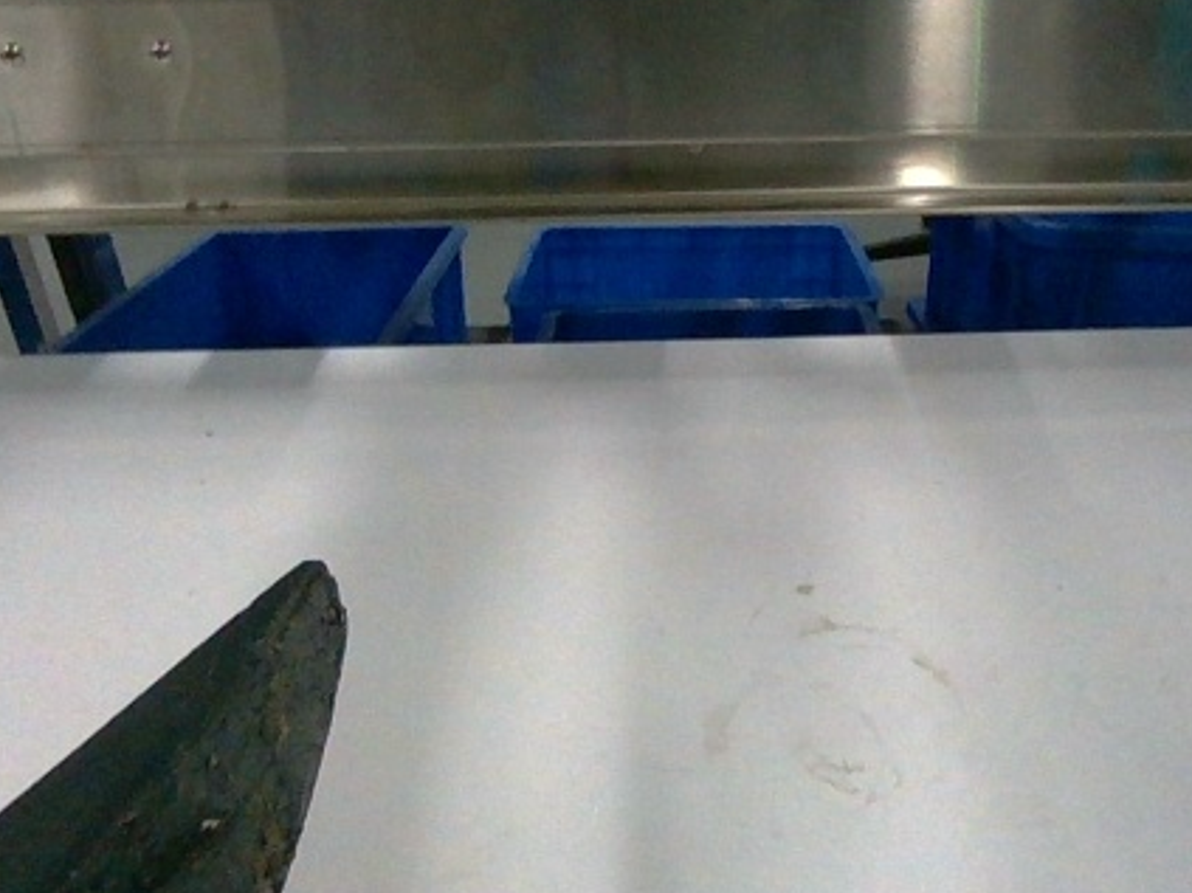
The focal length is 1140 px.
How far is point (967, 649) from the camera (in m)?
0.375
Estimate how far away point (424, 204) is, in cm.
46.6
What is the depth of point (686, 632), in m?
0.382
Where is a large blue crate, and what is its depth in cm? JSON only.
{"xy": [240, 266], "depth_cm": 142.2}
